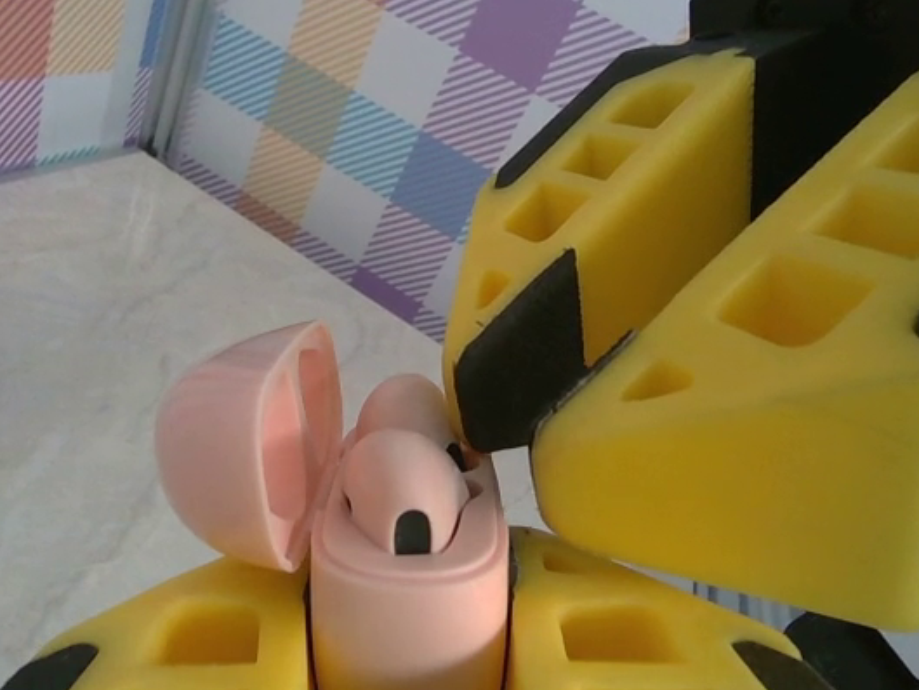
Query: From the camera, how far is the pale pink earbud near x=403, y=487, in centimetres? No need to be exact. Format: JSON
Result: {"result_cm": 6}
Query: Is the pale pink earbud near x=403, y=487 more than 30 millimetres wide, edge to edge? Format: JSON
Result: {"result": false}
